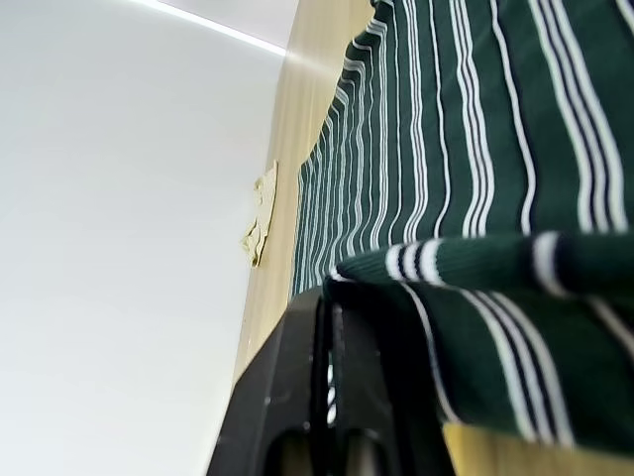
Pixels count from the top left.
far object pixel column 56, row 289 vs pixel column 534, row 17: pixel column 56, row 289
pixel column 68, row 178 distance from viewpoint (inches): 24
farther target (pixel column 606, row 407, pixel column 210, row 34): pixel column 210, row 34
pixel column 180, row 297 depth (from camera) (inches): 26
